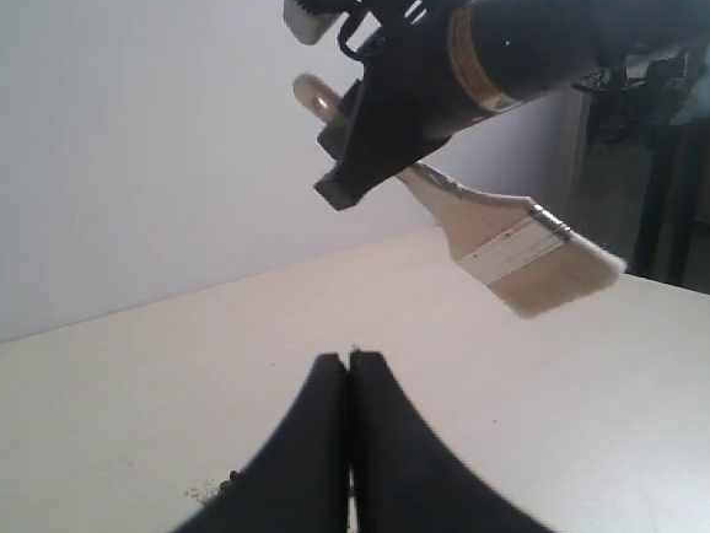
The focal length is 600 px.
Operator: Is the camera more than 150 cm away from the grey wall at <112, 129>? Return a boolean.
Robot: False
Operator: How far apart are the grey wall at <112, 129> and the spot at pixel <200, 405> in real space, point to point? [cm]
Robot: The spot at pixel <200, 405> lies at a distance from the grey wall at <112, 129> of about 32.9 cm.
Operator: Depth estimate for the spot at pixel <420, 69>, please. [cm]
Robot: The distance between the lens and the spot at pixel <420, 69> is 26.4 cm.
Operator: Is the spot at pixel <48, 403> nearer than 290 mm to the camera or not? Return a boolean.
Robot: False
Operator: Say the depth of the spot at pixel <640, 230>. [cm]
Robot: From the viewpoint of this photo, the spot at pixel <640, 230> is 127.8 cm away.
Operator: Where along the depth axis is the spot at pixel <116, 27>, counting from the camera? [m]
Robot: The depth of the spot at pixel <116, 27> is 0.634 m.
